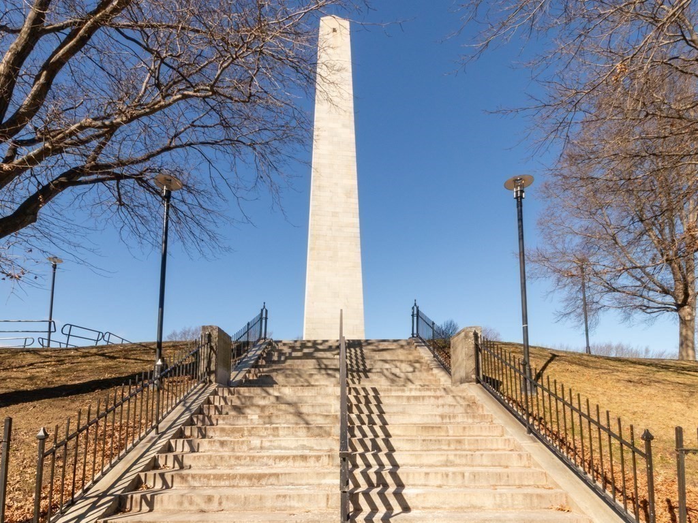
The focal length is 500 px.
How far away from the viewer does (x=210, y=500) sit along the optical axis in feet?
15.6

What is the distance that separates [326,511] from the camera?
4672 mm

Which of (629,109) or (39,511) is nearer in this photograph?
(39,511)

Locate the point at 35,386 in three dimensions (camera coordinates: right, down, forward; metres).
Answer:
(-5.81, 2.32, 9.32)

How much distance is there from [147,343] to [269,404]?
9.74 m

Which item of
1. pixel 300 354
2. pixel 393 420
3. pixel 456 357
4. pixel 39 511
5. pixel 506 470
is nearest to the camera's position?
pixel 39 511

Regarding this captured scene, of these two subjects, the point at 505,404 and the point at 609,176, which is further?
the point at 609,176

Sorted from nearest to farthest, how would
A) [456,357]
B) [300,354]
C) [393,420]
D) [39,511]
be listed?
[39,511], [393,420], [456,357], [300,354]

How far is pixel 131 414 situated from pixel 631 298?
53.8 ft

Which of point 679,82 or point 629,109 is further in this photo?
point 679,82

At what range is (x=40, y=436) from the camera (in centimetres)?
397

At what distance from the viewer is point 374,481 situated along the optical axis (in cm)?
514

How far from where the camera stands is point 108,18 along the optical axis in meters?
6.30

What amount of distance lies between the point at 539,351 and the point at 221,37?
36.6 feet

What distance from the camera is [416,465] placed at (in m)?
5.55

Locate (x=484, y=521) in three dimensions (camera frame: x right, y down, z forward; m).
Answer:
(1.20, 2.29, 4.43)

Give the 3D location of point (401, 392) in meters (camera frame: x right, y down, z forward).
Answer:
(0.80, 2.00, 7.66)

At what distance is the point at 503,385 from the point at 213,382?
4915 mm

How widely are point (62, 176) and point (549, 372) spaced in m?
9.73

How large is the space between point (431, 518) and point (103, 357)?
1029 cm

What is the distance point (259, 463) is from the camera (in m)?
5.52

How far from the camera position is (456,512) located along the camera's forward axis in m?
4.65

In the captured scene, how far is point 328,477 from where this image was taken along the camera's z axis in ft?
17.0
